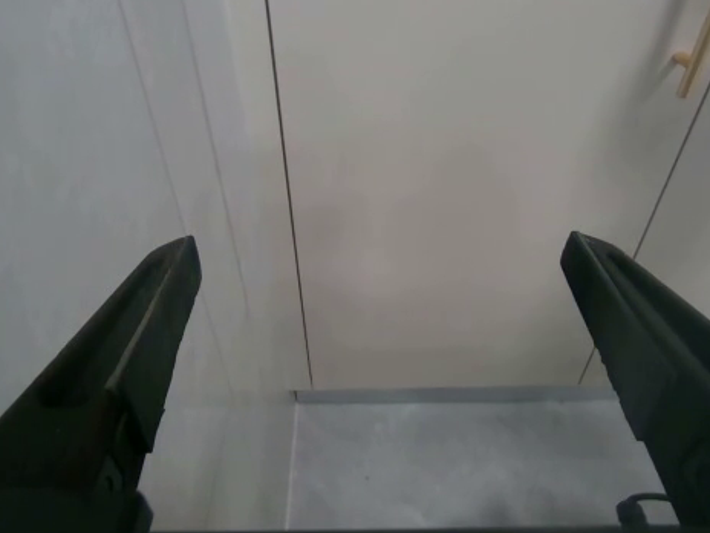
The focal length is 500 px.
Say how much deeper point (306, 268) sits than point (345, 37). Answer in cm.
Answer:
17.1
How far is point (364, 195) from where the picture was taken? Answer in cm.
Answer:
52.7
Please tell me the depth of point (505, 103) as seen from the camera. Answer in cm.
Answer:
46.1
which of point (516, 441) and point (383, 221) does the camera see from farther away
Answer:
point (516, 441)
